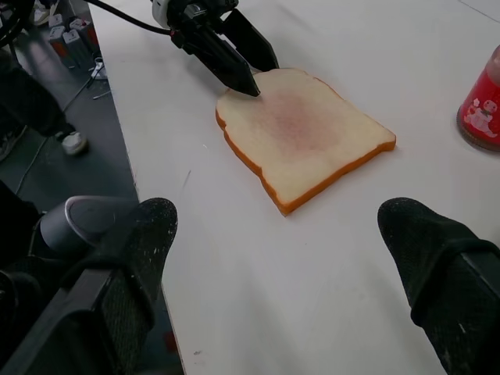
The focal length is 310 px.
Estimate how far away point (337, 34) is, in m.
0.317
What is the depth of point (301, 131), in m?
0.247
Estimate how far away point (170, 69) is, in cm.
32.5
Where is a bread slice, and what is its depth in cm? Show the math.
Pixel: (298, 134)
Opposite edges: (243, 161), (343, 99)
Size in the image = √((343 − 243)² + (161 − 99)²) = 118 px
Real size ≈ 10.0 cm
Distance = focal length × real size / size in the image = 310 × 10.0 / 118 = 26.3 cm
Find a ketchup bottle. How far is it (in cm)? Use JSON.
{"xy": [478, 119], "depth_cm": 22.5}
